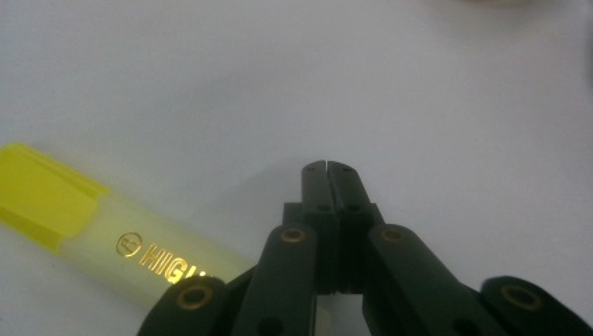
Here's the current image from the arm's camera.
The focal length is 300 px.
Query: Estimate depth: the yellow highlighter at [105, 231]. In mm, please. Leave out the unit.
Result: 100
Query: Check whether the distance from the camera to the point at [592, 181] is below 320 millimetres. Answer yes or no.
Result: Yes
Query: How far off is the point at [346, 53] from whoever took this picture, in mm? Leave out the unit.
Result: 154
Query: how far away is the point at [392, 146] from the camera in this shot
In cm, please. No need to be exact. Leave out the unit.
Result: 13
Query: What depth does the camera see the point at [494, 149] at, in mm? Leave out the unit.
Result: 137
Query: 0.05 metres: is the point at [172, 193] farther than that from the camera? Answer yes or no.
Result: Yes
